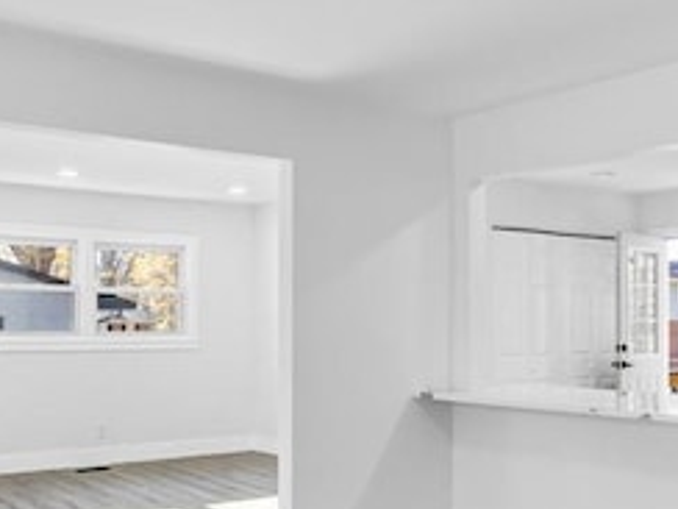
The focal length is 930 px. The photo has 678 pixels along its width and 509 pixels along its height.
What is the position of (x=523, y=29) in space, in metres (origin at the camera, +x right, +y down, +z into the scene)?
(0.71, -0.87, 3.73)

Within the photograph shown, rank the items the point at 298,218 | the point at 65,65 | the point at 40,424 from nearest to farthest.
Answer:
1. the point at 65,65
2. the point at 298,218
3. the point at 40,424

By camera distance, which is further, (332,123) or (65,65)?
(332,123)

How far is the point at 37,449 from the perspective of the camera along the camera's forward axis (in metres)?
7.91

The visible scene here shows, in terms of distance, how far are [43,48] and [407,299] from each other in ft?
7.43

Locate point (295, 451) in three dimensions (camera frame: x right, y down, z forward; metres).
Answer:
(-0.22, 0.98, 4.56)

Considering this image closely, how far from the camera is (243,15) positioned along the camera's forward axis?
3.56 meters

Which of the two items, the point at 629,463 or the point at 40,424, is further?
the point at 40,424

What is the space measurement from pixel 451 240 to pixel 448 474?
4.25ft

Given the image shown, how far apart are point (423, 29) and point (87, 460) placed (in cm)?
580

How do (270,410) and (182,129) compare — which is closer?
(182,129)

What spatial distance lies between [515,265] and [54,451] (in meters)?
4.28

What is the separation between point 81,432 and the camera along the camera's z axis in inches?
323

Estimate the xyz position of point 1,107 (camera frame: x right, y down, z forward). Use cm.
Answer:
(-135, -58, 371)

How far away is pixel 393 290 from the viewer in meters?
5.00

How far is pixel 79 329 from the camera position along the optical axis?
8.36 m

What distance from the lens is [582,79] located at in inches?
174

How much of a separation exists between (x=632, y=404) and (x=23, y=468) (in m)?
5.45

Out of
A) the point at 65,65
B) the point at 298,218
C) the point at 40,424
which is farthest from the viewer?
the point at 40,424

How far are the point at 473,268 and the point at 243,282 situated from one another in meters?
4.47

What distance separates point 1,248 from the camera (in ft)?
26.2

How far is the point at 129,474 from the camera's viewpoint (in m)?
7.66

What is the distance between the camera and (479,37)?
12.6 ft
